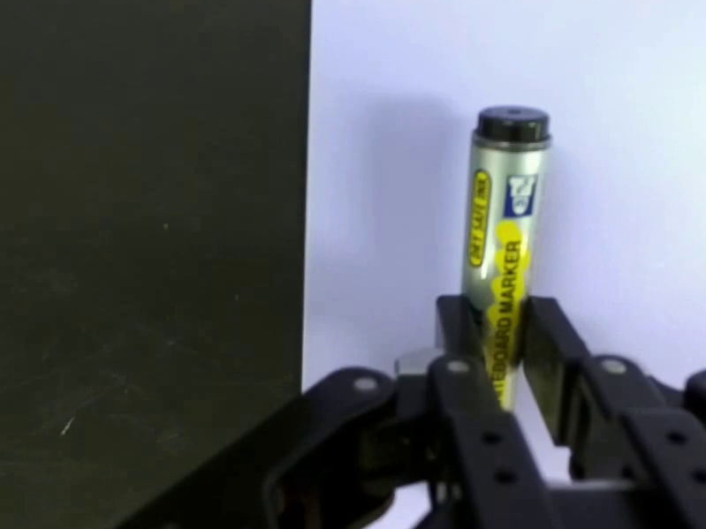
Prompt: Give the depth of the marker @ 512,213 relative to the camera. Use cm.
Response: Somewhere near 15.3 cm.

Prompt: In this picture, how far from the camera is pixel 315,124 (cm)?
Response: Around 17.5 cm.

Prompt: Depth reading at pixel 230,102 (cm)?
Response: Maybe 17.3 cm.

